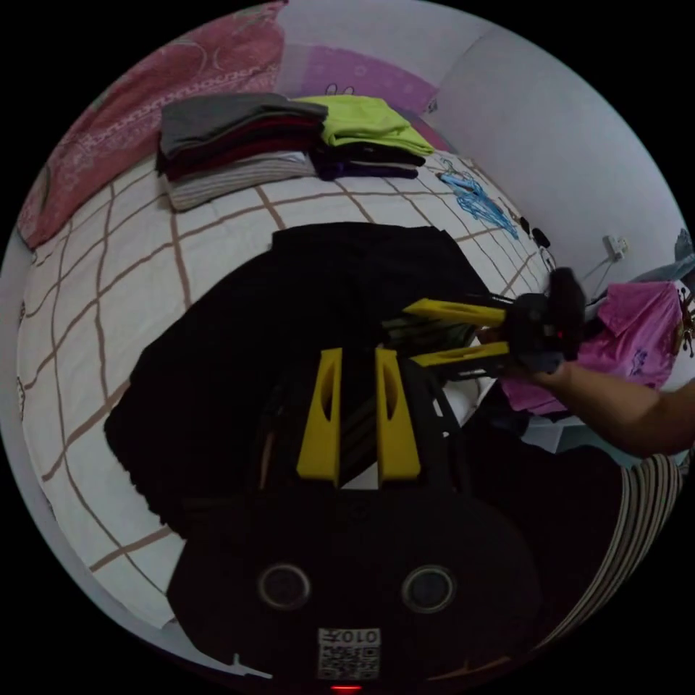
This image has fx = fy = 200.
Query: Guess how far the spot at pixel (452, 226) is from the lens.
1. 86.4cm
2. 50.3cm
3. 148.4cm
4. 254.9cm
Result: 2. 50.3cm
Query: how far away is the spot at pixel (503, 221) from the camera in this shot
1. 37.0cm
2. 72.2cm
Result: 2. 72.2cm
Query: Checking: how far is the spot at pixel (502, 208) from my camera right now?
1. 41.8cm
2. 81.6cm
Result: 2. 81.6cm
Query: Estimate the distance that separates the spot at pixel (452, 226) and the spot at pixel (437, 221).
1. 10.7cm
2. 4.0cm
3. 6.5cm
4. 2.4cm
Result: 3. 6.5cm
